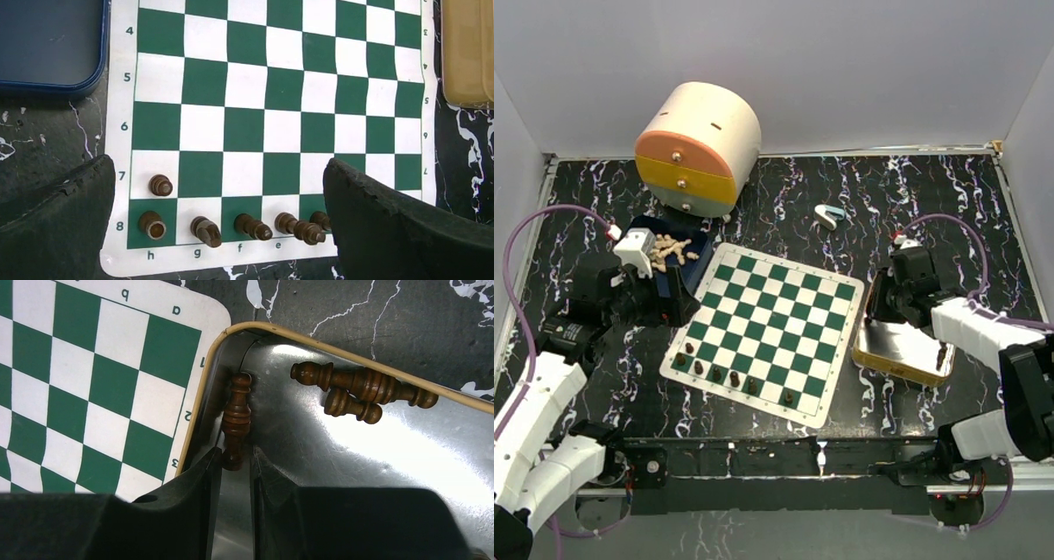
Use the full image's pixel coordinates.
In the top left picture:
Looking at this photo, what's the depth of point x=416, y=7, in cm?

39.9 centimeters

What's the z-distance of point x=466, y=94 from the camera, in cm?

39.7 centimeters

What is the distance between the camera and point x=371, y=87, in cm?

37.0 centimeters

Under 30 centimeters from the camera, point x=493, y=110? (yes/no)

no

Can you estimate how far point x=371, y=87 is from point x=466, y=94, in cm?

10.9 centimeters

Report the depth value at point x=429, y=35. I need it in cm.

40.6 centimeters

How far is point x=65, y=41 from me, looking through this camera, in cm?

25.5 centimeters

